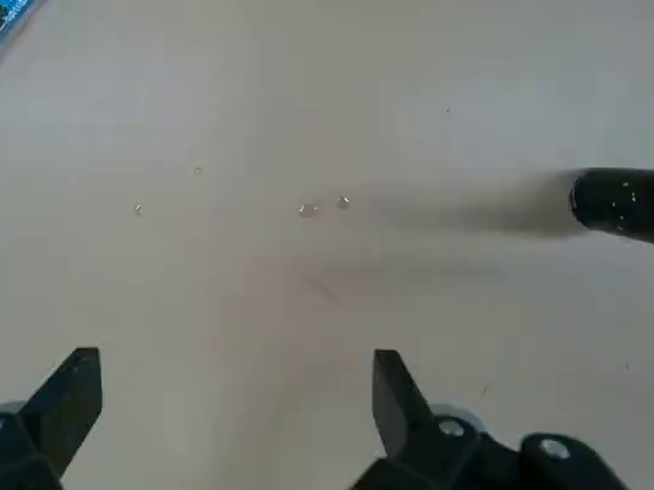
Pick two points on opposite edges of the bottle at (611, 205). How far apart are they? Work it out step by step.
True size: about 8.1 cm
Edge pixels: (611, 169), (611, 232)
Size in pixels = 232 - 169 = 63 px
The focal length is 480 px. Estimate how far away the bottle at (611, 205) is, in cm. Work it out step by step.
Depth = focal length * true size / size in pixels = 480 * 8.1 / 63 = 61.7 cm
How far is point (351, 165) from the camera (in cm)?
63.2
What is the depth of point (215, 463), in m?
0.676
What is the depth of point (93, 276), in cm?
64.2
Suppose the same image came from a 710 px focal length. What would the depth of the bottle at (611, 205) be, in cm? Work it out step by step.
Depth = focal length * true size / size in pixels = 710 * 8.1 / 63 = 91.3 cm
